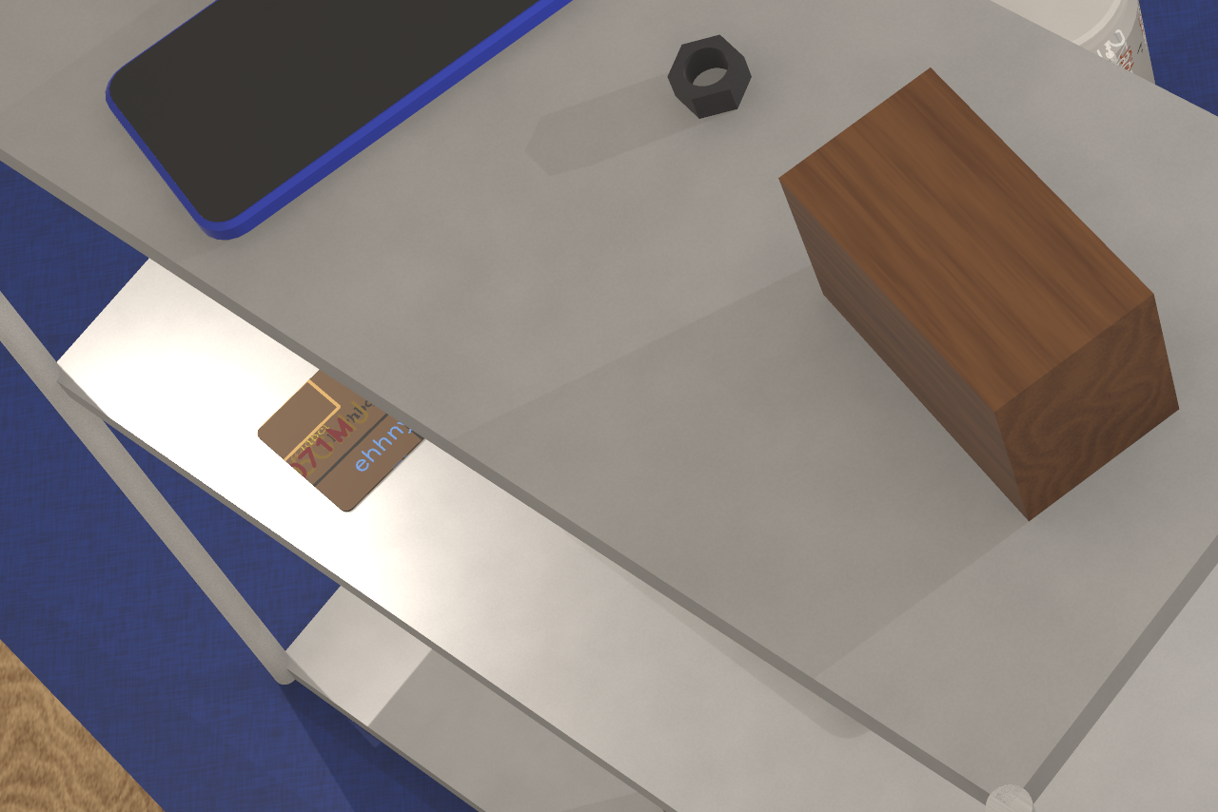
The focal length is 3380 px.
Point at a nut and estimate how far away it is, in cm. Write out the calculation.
Pixel: (705, 60)
Opposite edges: (672, 86), (747, 66)
Size in the image = sqrt((747 - 672)^2 + (86 - 66)^2) = 78 px
Actual size: about 2.2 cm
Depth = focal length * actual size / size in the image = 3380 * 2.2 / 78 = 95.3 cm
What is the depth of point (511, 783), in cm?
146.3
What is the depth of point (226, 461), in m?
1.256
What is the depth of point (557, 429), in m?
0.910
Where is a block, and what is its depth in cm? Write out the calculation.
Pixel: (983, 292)
Opposite edges: (841, 132), (1127, 447)
Size in the image = sqrt((1127 - 841)^2 + (447 - 132)^2) = 425 px
Actual size: about 10.8 cm
Depth = focal length * actual size / size in the image = 3380 * 10.8 / 425 = 85.9 cm
